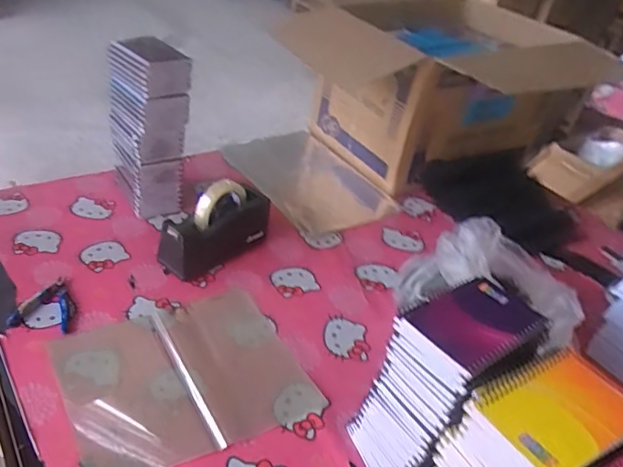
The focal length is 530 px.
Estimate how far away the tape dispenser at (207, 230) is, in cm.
90.2
